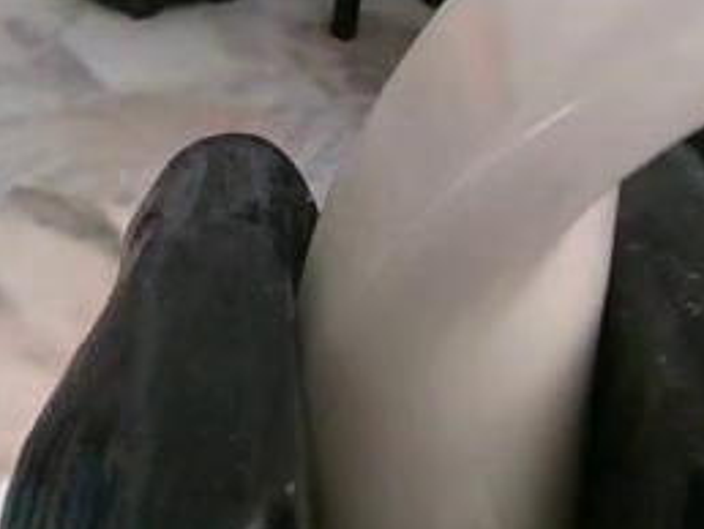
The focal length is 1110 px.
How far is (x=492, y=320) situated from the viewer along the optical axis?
0.064m

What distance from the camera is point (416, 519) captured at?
7.5 cm

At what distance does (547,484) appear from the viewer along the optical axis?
0.074 meters

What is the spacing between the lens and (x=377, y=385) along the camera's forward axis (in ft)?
0.221

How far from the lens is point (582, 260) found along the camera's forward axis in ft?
0.213

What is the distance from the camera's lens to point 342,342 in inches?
2.68

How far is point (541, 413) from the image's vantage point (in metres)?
0.069

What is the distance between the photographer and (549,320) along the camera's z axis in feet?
0.213
